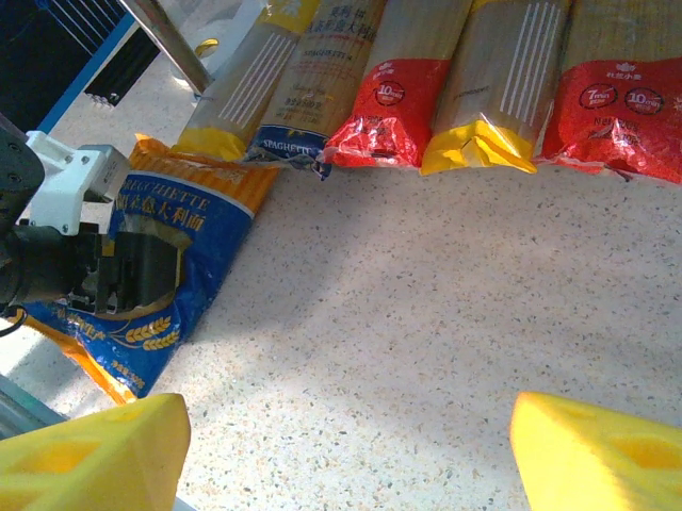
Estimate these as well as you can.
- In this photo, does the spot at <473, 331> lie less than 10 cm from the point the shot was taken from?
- Nope.
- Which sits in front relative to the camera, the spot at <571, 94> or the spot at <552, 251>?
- The spot at <571, 94>.
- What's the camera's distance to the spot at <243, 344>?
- About 37.0 cm.
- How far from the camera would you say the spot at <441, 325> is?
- About 32.2 cm.
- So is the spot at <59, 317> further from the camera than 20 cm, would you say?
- Yep.
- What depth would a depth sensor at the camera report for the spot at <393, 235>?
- About 37.0 cm.
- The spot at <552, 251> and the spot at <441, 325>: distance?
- About 10.3 cm.
